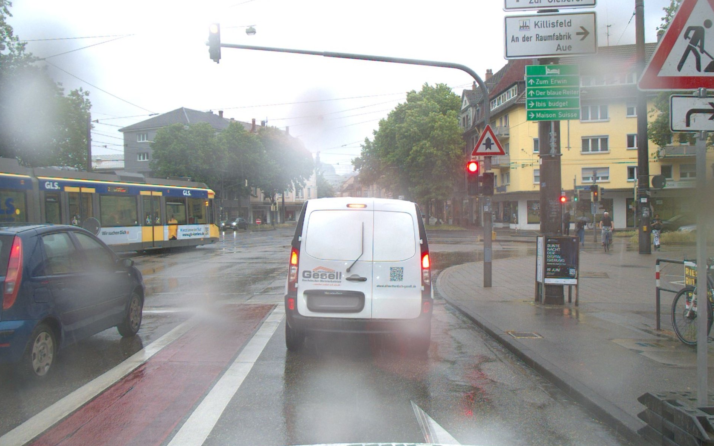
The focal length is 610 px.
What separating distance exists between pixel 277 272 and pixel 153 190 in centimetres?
2185

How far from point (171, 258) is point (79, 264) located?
18992mm

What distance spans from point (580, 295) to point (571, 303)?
23cm

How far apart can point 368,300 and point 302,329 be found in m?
0.80

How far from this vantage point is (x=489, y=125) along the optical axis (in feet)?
48.4

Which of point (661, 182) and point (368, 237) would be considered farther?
point (661, 182)

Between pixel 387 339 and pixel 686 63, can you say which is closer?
pixel 686 63

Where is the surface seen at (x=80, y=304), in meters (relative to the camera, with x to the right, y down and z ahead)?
(-2.89, 0.81, 6.40)

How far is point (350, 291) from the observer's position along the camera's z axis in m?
6.84

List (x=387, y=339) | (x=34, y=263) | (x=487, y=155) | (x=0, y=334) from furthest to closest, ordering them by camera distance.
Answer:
(x=487, y=155) → (x=387, y=339) → (x=34, y=263) → (x=0, y=334)

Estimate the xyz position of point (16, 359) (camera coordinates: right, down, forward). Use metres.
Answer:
(-2.99, 1.14, 5.38)

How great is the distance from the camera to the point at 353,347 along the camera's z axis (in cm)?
672

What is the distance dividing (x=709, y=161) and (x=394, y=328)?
5593 centimetres

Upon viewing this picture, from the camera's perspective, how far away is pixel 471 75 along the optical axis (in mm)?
11874

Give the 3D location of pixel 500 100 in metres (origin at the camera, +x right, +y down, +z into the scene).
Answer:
(2.81, -2.29, 11.88)

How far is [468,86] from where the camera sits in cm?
1196

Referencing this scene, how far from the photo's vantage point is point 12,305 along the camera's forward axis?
5.41 m

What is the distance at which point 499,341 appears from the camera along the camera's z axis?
304 inches

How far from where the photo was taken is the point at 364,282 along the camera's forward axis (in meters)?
6.82

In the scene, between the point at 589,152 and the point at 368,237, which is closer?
the point at 368,237

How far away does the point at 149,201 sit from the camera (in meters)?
26.8

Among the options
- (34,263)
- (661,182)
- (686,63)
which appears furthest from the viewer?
(661,182)

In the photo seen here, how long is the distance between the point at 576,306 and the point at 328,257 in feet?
20.1
